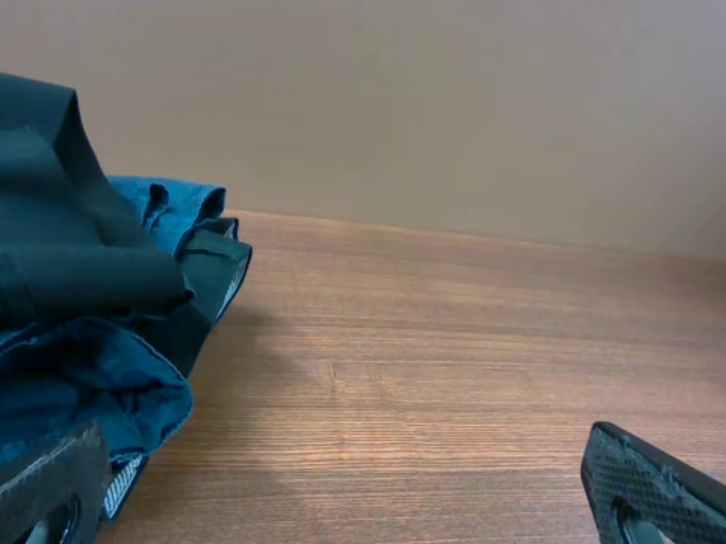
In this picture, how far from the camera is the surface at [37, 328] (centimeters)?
roughly 17.7 centimeters

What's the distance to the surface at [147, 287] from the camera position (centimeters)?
roughly 19.0 centimeters

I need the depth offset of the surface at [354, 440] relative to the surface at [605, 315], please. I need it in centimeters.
roughly -22.6 centimeters

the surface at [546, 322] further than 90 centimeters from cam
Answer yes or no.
no

